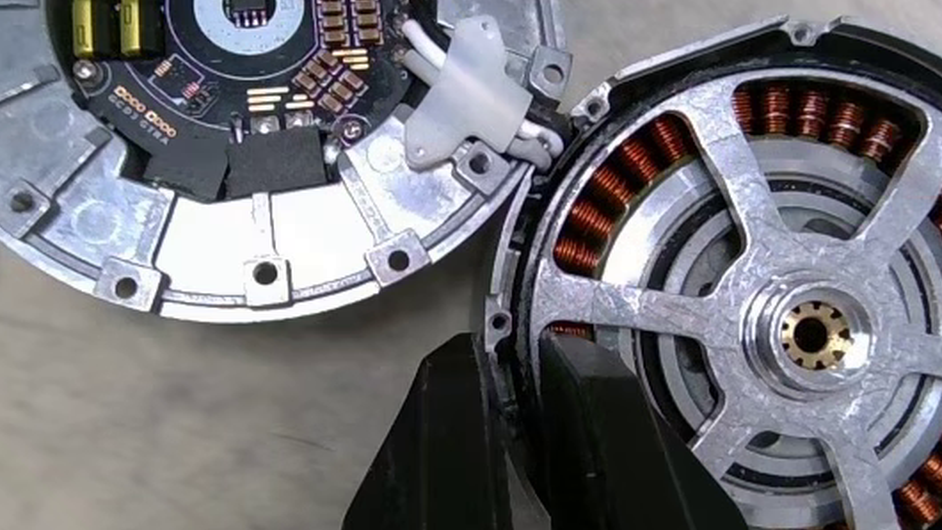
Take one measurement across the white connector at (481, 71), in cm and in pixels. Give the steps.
Real size ≈ 1.8 cm
Opposite edges: (481, 16), (483, 143)
Size in pixels = sqrt((483 - 481)^2 + (143 - 16)^2) = 127 px
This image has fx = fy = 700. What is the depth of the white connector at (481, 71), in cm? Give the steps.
Depth = focal length * real size / size in pixels = 700 * 1.8 / 127 = 9.9 cm
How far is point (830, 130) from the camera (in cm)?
10.8
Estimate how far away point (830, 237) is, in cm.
10.0
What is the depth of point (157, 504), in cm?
10.6
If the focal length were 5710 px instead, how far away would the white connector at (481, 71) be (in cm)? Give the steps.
Depth = focal length * real size / size in pixels = 5710 * 1.8 / 127 = 80.9 cm
